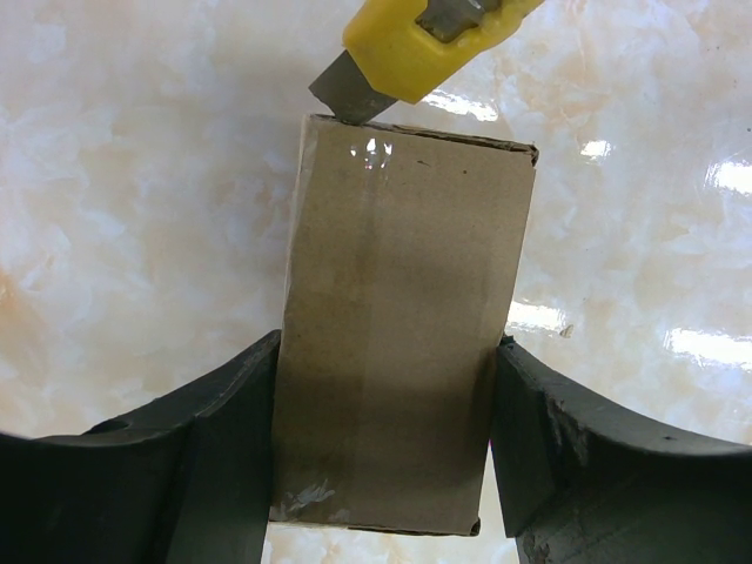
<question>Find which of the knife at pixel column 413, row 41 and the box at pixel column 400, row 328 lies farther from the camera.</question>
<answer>The box is further away.</answer>
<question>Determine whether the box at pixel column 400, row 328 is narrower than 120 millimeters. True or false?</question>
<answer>true</answer>
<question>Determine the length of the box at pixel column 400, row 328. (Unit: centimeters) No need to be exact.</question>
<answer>11 centimeters, roughly.</answer>
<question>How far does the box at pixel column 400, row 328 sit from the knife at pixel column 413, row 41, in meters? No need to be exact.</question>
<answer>Approximately 0.07 meters.</answer>
